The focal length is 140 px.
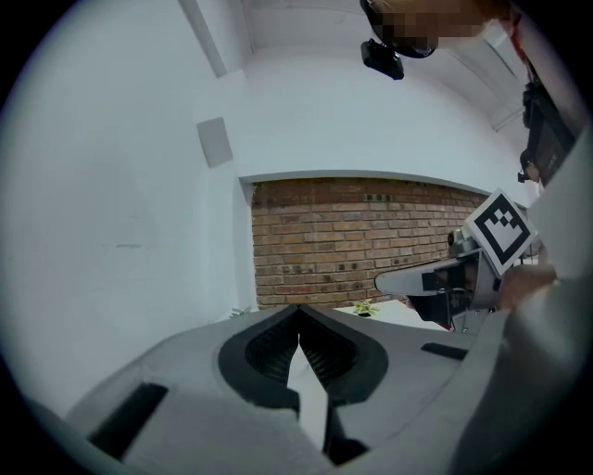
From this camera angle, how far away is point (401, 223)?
771 millimetres

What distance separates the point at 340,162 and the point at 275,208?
433 mm

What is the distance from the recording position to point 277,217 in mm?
792

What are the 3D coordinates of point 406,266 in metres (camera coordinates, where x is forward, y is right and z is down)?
(0.750, 0.701, 0.194)

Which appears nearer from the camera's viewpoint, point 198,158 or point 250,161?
point 198,158

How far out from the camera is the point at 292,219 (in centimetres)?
78.9

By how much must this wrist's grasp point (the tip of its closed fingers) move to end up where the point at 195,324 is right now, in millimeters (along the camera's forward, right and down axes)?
(325, -411, 300)

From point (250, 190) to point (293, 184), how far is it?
25.7 cm

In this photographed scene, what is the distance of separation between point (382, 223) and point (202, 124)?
109.2cm

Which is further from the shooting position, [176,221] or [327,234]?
[327,234]

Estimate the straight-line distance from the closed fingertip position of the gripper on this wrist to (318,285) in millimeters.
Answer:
696

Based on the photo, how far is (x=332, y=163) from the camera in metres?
0.655

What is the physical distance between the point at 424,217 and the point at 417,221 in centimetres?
8.4

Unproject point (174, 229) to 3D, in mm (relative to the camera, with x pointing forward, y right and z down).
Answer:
(408, -436, -24)

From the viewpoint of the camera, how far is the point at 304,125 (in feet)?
2.180

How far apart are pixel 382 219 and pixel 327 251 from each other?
399 mm

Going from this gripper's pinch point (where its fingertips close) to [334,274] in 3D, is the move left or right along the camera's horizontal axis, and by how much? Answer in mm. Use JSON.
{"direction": "right", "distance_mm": 209}

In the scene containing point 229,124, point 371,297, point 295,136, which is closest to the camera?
point 229,124

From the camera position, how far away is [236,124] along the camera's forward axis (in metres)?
0.656

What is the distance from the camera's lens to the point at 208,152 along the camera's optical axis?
56.0 centimetres

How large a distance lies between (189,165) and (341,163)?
2.338 ft

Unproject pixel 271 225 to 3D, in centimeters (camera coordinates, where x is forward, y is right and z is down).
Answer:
(78.9, -14.6, -6.0)

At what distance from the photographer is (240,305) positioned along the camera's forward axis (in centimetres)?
58.3

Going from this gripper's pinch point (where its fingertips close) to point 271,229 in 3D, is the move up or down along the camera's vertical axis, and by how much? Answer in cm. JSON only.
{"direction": "up", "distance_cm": 9.2}

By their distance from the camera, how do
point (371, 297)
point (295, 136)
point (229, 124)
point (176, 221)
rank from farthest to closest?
1. point (371, 297)
2. point (295, 136)
3. point (229, 124)
4. point (176, 221)

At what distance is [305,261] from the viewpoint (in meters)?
0.770

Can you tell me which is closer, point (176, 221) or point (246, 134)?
point (176, 221)
